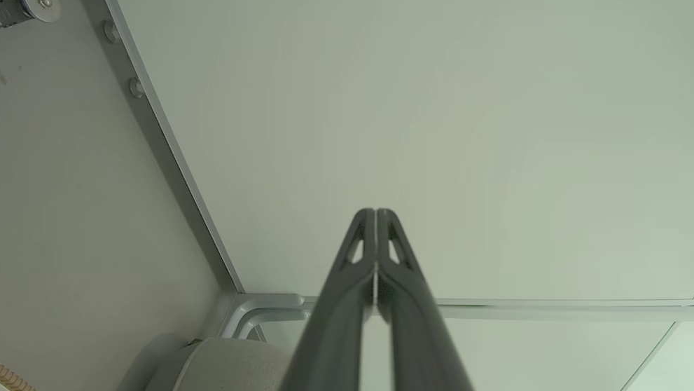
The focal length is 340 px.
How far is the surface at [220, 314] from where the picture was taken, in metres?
0.931 metres.
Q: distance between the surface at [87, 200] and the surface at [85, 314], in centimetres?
18.3 centimetres.
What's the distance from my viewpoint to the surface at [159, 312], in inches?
27.9 inches.
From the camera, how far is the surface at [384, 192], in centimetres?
66.8 centimetres.
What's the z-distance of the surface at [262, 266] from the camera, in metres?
0.829 metres.
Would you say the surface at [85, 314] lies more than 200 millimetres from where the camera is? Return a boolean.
True
